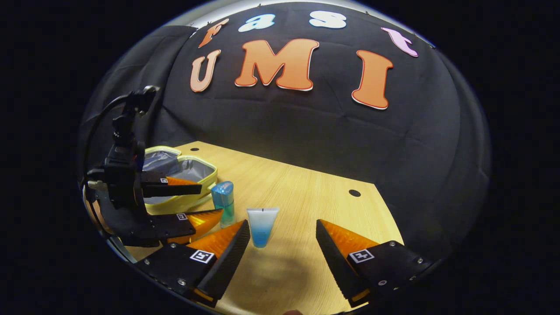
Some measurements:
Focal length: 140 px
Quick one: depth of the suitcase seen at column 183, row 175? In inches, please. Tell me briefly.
16.8 inches, roughly.

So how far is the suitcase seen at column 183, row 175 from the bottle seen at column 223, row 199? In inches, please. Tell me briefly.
About 12.8 inches.

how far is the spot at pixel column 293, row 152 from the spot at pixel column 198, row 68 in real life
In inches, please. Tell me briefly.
Roughly 33.2 inches.

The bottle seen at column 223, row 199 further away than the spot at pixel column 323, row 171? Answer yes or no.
No.

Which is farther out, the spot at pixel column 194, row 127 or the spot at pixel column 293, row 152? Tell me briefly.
I think the spot at pixel column 194, row 127.

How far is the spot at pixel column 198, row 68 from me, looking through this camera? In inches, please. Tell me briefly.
Looks like 22.4 inches.

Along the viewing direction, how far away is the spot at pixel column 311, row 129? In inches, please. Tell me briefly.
Estimated at 22.0 inches.

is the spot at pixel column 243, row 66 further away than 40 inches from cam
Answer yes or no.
No.

